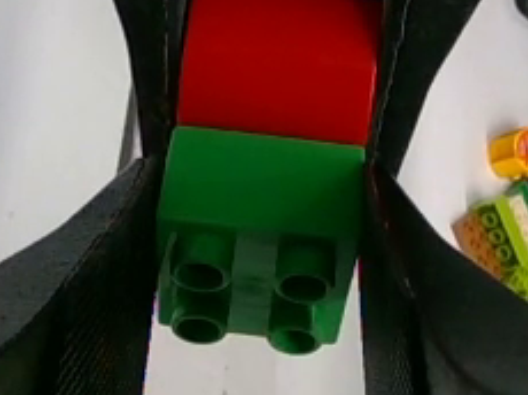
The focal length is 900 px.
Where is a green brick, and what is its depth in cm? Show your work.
Location: (260, 214)
Edge pixels: (246, 333), (269, 135)
Apparent size = sqrt((269 - 246)**2 + (333 - 135)**2) = 199 px
Real size ~ 3.3 cm
Depth = focal length * real size / apparent size = 900 * 3.3 / 199 = 14.9 cm
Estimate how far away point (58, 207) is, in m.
0.499
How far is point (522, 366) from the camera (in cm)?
7.2
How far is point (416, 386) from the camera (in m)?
0.080
